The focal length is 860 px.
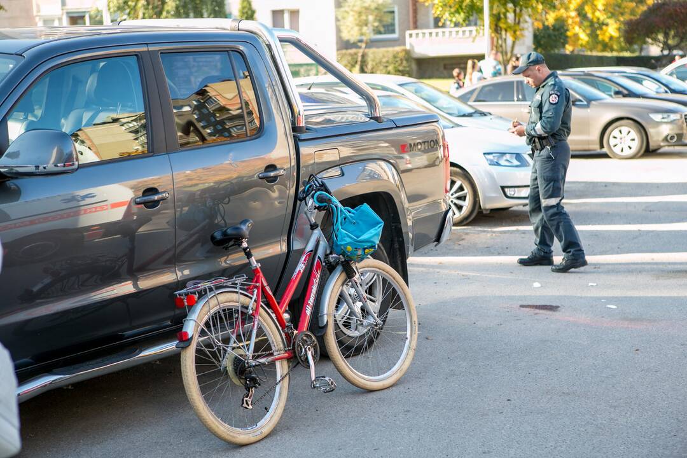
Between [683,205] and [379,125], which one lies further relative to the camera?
[683,205]

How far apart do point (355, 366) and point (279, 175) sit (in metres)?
1.25

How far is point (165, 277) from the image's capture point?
4461mm

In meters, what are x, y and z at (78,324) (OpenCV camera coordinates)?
(-1.27, 0.46, 4.14)

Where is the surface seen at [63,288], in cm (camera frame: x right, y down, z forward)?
(-131, 28, 404)

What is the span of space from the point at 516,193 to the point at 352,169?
4.85m

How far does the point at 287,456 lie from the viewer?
13.8 ft

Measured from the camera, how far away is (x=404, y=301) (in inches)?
208

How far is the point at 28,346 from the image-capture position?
3.97m

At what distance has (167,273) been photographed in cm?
447

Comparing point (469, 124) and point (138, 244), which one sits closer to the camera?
point (138, 244)

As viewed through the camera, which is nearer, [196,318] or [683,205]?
[196,318]

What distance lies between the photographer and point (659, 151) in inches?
679

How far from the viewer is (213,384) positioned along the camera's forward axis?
434 cm

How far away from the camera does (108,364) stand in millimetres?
4109

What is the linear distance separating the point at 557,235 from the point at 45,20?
41.8 m

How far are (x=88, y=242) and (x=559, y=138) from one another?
4981mm

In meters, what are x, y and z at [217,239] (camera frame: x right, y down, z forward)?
(-0.66, 0.05, 4.51)

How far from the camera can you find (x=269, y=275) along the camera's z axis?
5.05 m

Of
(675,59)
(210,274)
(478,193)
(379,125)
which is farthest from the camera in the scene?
(675,59)

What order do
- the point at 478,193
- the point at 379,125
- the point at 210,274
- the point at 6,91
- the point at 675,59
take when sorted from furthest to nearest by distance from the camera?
the point at 675,59
the point at 478,193
the point at 379,125
the point at 210,274
the point at 6,91

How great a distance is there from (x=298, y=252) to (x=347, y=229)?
389 mm

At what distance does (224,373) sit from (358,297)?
3.41 ft
